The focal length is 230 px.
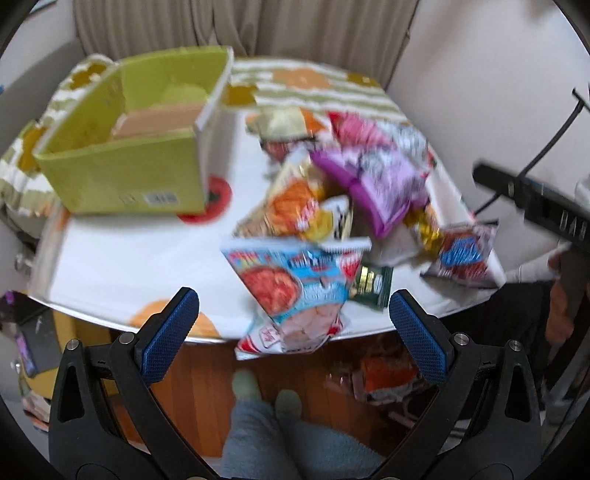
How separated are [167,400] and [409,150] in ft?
3.375

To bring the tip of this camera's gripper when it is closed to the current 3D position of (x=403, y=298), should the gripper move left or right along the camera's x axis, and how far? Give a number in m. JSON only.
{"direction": "right", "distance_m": 0.055}

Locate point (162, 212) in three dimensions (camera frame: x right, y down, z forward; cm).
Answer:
(-15.7, -2.0, 24.5)

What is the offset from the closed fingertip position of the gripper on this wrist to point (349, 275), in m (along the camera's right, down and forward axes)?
(0.043, 0.000, 0.031)

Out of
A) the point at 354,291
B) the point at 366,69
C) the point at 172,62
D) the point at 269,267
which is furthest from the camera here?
the point at 366,69

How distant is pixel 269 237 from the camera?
0.202m

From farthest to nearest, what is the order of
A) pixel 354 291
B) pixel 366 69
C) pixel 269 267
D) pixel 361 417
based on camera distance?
pixel 366 69 > pixel 361 417 > pixel 354 291 > pixel 269 267

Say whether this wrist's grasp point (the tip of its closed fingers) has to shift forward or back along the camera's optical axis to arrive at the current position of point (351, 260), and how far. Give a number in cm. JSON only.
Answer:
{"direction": "forward", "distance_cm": 3.6}

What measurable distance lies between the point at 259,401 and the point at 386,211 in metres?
0.712

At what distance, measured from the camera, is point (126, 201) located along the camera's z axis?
0.215 metres

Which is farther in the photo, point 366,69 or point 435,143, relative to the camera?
point 366,69

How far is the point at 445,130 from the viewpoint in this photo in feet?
2.517

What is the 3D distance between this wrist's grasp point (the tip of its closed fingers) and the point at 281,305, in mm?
23

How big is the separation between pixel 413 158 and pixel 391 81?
3.848 feet

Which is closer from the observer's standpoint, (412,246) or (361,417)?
(412,246)

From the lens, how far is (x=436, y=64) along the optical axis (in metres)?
0.715

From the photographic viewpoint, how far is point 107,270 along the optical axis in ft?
0.667

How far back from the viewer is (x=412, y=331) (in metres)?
0.084

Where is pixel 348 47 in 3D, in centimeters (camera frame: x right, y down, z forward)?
(34.1, -109.9, 102.9)

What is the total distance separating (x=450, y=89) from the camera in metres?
0.682

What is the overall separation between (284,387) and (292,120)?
81.5cm

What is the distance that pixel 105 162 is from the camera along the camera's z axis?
158mm

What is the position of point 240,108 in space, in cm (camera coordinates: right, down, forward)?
(-17.5, -40.4, 67.8)

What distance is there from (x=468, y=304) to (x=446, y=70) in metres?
1.050

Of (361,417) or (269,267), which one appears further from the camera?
(361,417)

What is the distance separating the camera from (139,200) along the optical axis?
217 millimetres
